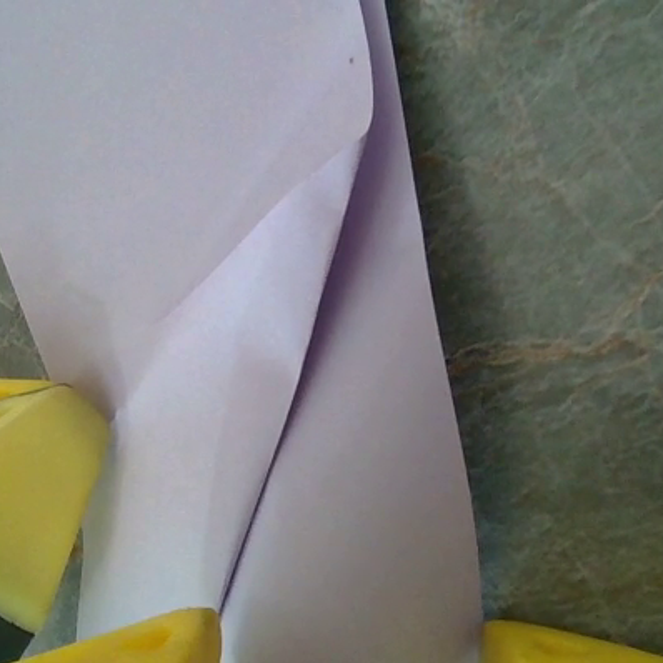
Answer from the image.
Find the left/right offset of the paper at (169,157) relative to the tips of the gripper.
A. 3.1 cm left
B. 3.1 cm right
A. 3.1 cm left
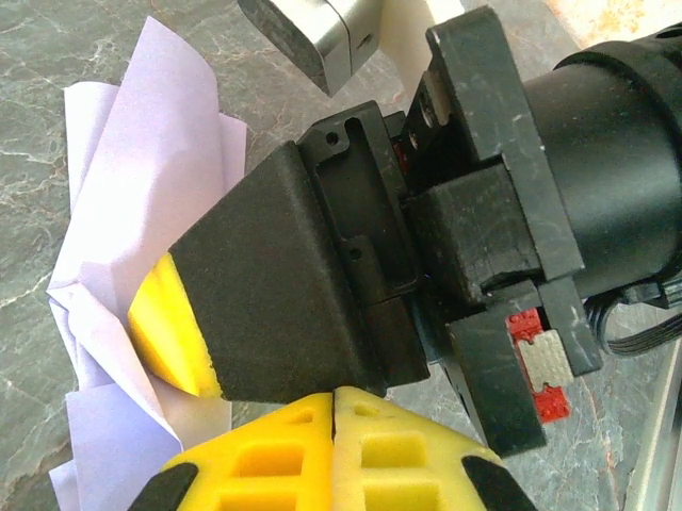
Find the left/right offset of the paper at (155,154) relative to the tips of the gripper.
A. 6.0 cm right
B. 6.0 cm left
B. 6.0 cm left
